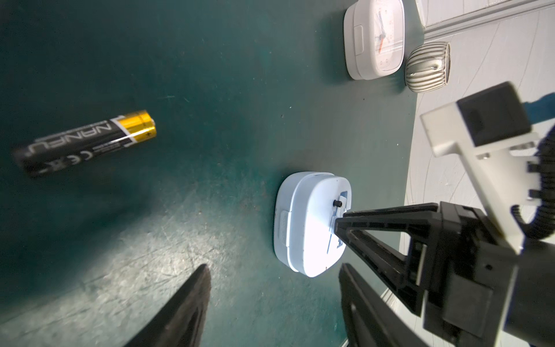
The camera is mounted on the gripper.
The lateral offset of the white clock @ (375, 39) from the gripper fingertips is 118 millimetres right.
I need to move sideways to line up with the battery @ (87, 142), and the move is 81 millimetres left.
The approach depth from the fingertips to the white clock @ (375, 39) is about 206 millimetres.
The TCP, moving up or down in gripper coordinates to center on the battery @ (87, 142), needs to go 59 millimetres up.
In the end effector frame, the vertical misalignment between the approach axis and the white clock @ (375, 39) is 112 millimetres up.
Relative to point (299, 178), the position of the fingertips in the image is lower.
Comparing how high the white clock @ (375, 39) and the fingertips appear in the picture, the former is higher.
